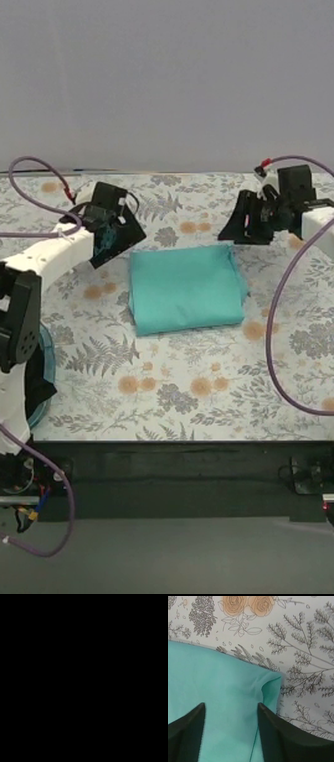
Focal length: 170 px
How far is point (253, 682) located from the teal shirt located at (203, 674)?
8.1cm

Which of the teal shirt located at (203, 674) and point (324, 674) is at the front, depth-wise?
point (324, 674)

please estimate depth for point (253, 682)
19.2cm

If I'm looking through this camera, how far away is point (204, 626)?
24.6cm

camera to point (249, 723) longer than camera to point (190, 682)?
no

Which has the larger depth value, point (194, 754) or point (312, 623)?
point (312, 623)

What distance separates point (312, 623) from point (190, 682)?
17.9cm

